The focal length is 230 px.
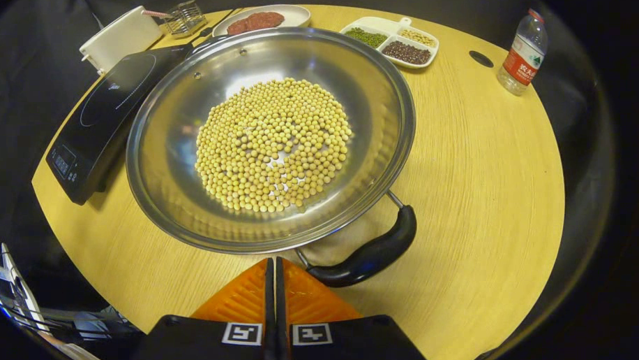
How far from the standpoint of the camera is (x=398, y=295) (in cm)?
16.8

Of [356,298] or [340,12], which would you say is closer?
[356,298]

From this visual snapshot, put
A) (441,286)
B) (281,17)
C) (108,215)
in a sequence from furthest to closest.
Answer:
(281,17)
(108,215)
(441,286)

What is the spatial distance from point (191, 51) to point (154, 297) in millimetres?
417

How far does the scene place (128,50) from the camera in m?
0.327

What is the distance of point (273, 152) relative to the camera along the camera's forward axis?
211 mm

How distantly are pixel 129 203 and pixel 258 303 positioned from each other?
0.256 m

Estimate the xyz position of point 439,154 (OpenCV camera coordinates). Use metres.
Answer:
(0.133, -0.028, 0.220)

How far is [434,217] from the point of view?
0.195 metres

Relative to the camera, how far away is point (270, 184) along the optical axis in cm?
19.9

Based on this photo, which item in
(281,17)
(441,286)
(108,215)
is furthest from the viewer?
(281,17)

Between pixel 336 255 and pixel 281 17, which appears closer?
pixel 336 255

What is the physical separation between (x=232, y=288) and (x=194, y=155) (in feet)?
0.559

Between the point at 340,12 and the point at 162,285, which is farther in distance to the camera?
the point at 340,12

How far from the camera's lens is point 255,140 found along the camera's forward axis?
0.215 m

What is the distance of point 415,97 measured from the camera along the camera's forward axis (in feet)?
0.835

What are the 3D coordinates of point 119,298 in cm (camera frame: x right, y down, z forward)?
(-24.0, 18.4, 15.9)

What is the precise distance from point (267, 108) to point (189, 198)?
0.135 meters

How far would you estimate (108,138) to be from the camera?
0.197 m

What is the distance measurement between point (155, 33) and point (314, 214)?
0.708m

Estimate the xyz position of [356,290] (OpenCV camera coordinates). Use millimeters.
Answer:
(36, 108, 173)

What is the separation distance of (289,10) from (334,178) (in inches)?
17.81

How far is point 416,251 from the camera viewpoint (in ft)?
0.602
